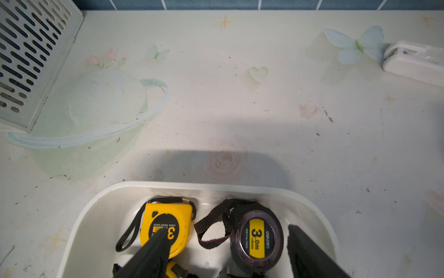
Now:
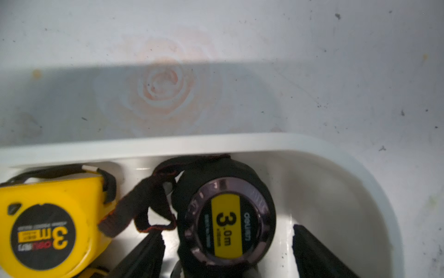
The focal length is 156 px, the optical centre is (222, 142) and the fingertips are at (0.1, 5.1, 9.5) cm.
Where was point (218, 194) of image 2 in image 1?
[253, 218]
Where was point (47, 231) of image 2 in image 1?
[166, 228]
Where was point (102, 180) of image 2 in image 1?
[191, 206]
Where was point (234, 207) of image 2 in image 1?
[261, 227]
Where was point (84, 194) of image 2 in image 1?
[185, 211]
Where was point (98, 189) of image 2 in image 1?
[191, 211]
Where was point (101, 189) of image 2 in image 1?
[191, 211]
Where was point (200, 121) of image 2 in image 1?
[242, 181]
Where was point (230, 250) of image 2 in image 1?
[258, 252]
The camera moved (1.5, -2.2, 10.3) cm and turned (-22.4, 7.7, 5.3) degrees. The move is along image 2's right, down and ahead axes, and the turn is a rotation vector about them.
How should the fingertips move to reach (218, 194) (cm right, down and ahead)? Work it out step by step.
Same point in image 1: (253, 218)
Lens distortion: small, but non-square pixels can throw off triangulation
Estimated depth ≈ 8.1 cm
Right of the camera ≈ -0.2 cm
Down from the camera ≈ 2.5 cm
From the fingertips = (right, down, depth) − fingertips = (-0.2, 2.5, 8.1) − (0.1, 5.1, 9.5) = (-0.3, -2.6, -1.4) cm
Between the fingers? no
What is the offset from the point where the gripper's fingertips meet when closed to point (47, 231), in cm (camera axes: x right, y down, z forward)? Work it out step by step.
Same point in image 1: (166, 228)
Lens distortion: small
Corrected for the turn = (166, 228) rotated by (22.4, -7.7, -5.3) degrees = (155, 167)
Disparity in x = 155 − 47 = 108 px
Pixels from centre = 155 − 222 = -67 px
Depth = (focal length × move right − pixels from centre × move ahead) / disparity = (156 × 1.5 − (-67) × 10.3) / 108 = (234 − (-690.1)) / 108 = 924.1 / 108 = 8.6 cm
Right of the camera ≈ -9.6 cm
Down from the camera ≈ 4.6 cm
From the fingertips = (right, down, depth) − fingertips = (-9.6, 4.6, 8.6) − (0.1, 5.1, 9.5) = (-9.7, -0.5, -0.9) cm
Between the fingers? no
